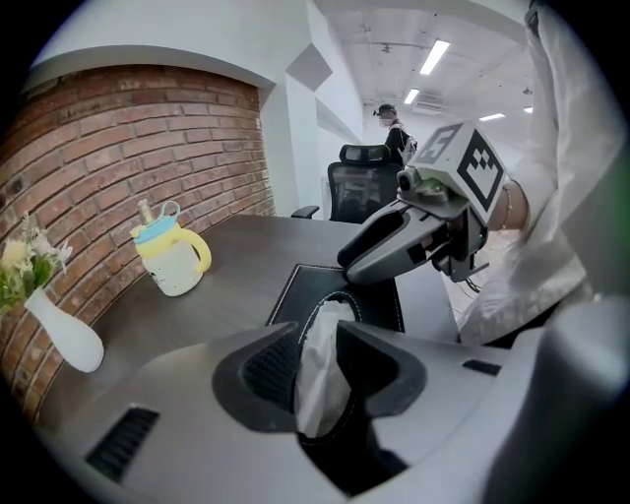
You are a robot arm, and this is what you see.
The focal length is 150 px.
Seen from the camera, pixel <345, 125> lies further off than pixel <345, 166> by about 88 centimetres.
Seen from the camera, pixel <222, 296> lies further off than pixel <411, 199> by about 13 centimetres.
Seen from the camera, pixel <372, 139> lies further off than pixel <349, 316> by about 370 centimetres.
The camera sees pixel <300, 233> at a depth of 47 centimetres.
